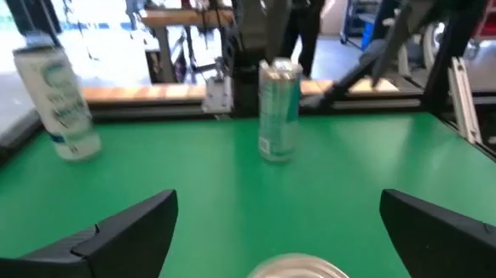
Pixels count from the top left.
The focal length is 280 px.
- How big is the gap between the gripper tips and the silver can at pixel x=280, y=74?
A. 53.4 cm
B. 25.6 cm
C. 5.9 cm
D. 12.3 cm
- B
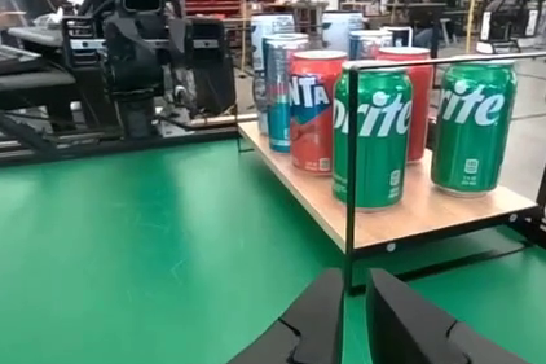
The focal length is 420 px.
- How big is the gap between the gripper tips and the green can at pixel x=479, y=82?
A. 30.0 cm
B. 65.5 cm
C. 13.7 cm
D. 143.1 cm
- A
